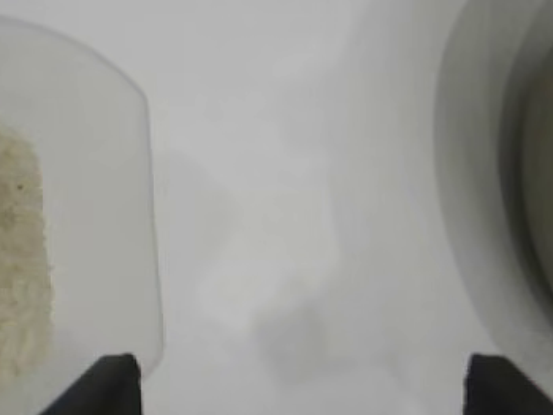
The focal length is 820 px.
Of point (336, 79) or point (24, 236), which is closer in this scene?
point (24, 236)

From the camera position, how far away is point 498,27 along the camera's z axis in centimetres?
37.3

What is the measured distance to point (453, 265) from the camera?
0.32 metres

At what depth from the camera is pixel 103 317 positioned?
0.23m

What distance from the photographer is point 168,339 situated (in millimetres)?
243

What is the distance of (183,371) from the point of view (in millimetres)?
244

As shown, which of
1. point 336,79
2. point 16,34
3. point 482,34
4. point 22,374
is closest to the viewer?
point 22,374

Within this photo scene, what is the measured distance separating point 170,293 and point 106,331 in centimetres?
2.3

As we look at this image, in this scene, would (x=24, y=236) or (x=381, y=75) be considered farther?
(x=381, y=75)

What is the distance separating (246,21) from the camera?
0.28 metres

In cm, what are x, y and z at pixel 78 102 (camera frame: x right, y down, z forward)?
(-5.7, -3.0, 24.0)

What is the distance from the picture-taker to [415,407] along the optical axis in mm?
295

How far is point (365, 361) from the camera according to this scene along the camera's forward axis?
28.6 cm

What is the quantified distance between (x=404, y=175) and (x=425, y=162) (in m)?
0.01

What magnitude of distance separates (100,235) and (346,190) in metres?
0.10

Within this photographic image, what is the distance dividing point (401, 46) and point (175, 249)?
13.9 centimetres

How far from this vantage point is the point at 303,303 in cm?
27.6

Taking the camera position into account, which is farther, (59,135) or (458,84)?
(458,84)

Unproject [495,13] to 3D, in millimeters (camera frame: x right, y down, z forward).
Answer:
(100, -89, 374)

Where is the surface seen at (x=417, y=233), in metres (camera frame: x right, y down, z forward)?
(0.055, 0.010, 0.314)

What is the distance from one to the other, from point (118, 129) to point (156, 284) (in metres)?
0.05

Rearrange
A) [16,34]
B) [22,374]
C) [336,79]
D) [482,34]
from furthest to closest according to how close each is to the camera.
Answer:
1. [482,34]
2. [336,79]
3. [16,34]
4. [22,374]

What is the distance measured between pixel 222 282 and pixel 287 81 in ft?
0.26
